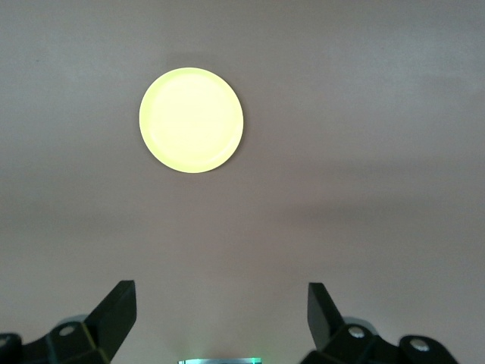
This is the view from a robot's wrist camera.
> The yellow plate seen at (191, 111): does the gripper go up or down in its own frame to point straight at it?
up
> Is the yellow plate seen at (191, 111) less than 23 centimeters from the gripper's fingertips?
no
